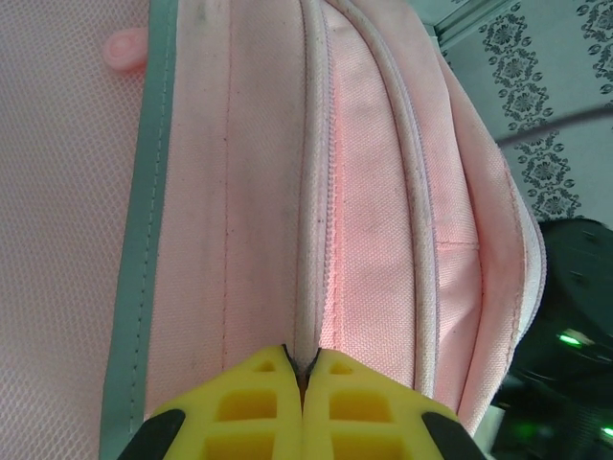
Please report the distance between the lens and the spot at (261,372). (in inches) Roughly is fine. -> 3
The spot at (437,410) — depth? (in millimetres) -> 64
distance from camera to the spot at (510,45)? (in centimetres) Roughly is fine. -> 63
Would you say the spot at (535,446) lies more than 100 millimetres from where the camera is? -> yes
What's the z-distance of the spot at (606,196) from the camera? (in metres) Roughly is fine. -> 0.56
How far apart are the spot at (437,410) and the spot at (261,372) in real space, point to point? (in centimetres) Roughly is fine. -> 3
